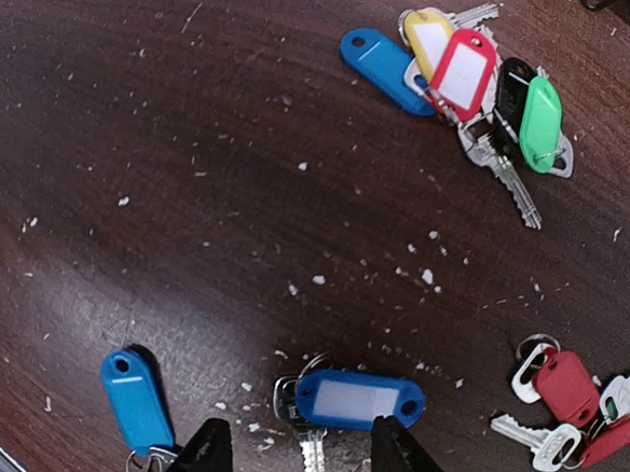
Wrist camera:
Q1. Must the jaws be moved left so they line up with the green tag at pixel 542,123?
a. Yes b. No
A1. b

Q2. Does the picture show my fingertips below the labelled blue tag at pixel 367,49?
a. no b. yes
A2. b

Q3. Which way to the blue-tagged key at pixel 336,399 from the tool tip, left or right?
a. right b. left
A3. a

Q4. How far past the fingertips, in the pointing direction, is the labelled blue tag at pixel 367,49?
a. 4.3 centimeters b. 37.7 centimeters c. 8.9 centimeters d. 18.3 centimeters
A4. c

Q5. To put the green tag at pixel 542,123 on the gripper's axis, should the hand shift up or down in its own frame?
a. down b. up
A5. b

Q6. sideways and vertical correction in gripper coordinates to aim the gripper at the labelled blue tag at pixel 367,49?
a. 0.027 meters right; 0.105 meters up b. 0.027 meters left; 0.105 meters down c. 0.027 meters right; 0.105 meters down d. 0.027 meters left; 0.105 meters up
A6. a

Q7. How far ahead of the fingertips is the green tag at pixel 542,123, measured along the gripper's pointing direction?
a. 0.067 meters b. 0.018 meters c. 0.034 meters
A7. a

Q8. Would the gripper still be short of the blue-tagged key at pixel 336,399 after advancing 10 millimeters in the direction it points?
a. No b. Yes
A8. b

